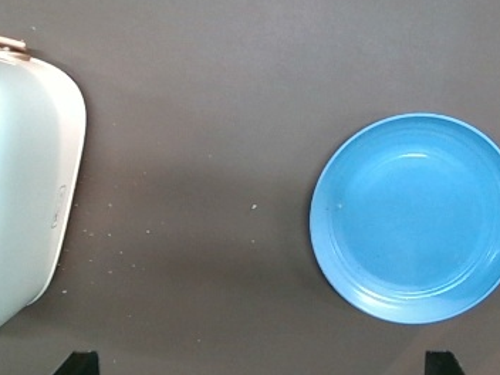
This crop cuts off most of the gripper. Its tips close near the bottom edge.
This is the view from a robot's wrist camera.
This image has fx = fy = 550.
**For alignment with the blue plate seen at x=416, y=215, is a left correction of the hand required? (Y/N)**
N

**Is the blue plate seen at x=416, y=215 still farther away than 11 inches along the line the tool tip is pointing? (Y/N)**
Y

